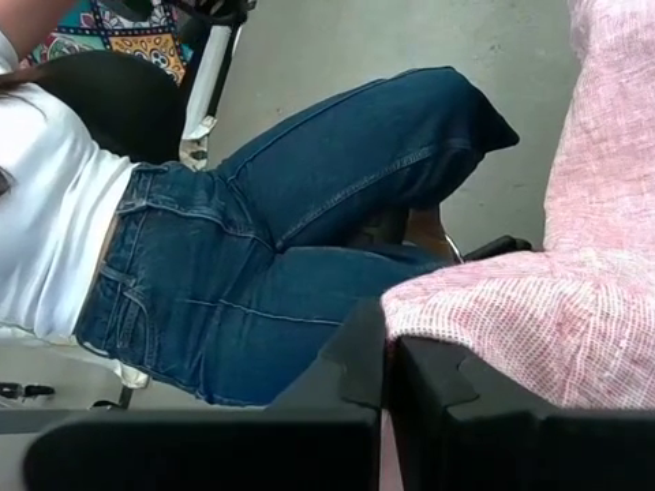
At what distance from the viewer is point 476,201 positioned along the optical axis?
4.142ft

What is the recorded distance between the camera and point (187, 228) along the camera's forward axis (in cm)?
58.0

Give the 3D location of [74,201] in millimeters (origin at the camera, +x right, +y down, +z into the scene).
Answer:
(-309, -54, 549)

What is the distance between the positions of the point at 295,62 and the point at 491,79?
90.8cm

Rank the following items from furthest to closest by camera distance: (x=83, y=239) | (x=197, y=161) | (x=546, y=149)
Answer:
(x=197, y=161), (x=546, y=149), (x=83, y=239)

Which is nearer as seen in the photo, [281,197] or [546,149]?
[281,197]

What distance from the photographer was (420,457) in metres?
0.08

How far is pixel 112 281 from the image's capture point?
55.1 centimetres

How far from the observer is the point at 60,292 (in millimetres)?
549

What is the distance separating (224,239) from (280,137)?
16.7 centimetres

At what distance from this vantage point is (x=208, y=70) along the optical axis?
2.15 m

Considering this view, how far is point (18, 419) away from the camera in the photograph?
159.6cm

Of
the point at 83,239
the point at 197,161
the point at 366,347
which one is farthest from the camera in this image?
the point at 197,161

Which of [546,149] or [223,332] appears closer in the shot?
[223,332]

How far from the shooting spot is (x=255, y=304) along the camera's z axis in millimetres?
572

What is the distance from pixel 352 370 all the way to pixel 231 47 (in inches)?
96.09

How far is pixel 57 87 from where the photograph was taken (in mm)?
597

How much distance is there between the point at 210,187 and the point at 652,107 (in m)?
0.51

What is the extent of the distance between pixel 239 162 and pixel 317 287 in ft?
0.75

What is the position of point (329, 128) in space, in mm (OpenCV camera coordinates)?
(3, -157, 599)

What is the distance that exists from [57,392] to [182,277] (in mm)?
2563

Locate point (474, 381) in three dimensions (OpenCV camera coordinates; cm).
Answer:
(2.1, 2.0, 6.3)

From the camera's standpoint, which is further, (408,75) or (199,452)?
(408,75)
